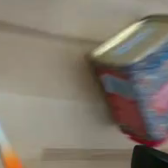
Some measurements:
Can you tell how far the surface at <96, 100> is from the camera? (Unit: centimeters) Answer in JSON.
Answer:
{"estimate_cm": 25.3}
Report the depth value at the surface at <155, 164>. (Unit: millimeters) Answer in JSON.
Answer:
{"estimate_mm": 100}
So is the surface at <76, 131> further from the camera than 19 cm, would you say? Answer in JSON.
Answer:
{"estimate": true}
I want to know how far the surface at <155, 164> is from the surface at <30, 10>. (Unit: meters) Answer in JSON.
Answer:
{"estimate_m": 0.142}
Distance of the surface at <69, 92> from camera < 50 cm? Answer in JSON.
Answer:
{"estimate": true}
